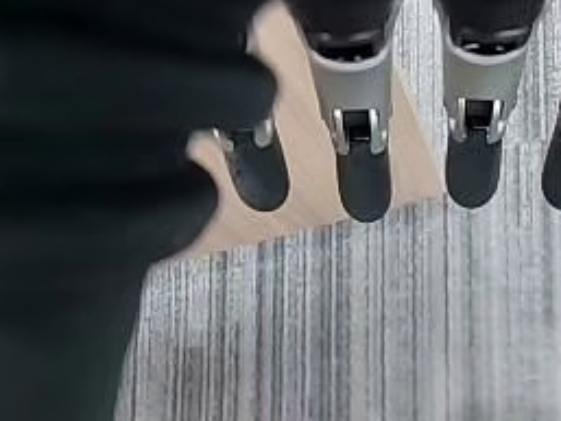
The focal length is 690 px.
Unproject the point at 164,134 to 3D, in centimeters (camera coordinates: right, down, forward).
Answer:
(-1.0, -0.6, 6.3)

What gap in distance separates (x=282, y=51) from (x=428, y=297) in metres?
0.308

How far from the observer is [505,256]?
64.8cm

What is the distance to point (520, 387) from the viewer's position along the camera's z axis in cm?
59.7

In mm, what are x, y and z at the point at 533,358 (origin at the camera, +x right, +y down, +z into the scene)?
(232, 134, 603)

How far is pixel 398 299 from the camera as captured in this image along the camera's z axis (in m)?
0.669

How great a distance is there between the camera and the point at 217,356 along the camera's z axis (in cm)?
71.4

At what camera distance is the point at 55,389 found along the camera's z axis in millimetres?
60

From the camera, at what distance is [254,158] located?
17.3cm

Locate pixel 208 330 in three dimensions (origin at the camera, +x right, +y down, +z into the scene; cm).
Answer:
(-7.9, 12.8, 72.9)

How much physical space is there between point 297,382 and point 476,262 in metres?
0.213

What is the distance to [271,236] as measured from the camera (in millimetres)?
700

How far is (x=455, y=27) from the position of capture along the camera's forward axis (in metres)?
0.133

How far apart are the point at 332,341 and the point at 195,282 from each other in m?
0.173

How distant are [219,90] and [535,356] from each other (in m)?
0.604

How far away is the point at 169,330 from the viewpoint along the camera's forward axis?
74.5cm

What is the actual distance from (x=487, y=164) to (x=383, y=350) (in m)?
0.479
